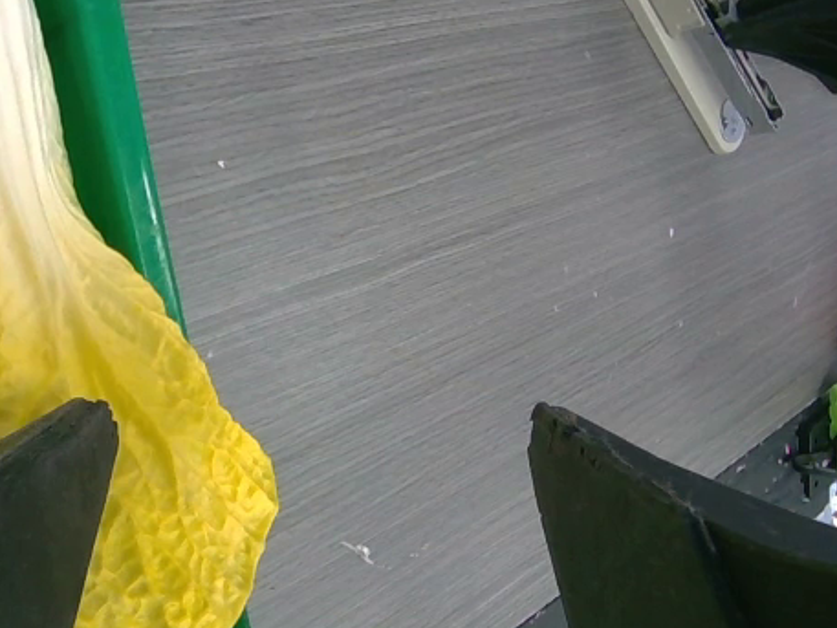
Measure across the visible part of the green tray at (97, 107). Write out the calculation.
True span ≈ 2.2 cm
Endpoints: (61, 117), (137, 98)
Span in the image = √((137 - 61)² + (117 - 98)²) = 78 px
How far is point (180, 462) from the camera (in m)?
0.166
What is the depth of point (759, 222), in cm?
50.5
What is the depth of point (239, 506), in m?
0.177
